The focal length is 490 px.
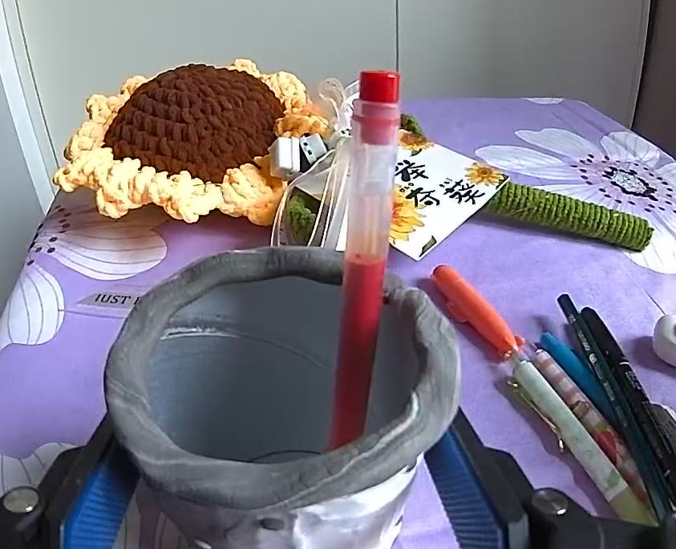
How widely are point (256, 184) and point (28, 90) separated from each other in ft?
1.598

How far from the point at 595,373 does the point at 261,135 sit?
247 mm

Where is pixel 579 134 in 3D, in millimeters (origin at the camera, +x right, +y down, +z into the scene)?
(251, -143, 450)

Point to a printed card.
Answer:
(437, 198)

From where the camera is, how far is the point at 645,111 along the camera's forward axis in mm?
848

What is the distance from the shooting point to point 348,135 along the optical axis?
30.1cm

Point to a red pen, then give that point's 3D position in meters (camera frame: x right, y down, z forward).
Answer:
(365, 266), at (0.006, -0.002, 0.104)

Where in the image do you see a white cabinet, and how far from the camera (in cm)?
(289,18), 59.9 cm

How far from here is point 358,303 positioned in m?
0.107

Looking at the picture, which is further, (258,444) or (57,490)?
(258,444)

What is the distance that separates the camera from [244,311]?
12.1cm

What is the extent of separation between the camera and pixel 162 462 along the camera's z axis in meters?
0.074

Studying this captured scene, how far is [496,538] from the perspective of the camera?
7.1cm

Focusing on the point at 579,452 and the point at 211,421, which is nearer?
the point at 211,421

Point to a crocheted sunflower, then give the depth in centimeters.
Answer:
[192, 146], 29.1 centimeters

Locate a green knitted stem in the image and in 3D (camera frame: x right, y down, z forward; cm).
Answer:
(569,214), at (15.0, -3.8, 29.2)

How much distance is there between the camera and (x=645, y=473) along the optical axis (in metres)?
0.153

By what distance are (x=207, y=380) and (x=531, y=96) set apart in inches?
31.97

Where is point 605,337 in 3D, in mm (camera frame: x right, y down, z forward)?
(130, 30, 213)

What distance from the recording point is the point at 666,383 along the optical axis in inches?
7.98

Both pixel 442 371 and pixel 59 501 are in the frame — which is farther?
pixel 442 371

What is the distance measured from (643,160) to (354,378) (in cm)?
43.8
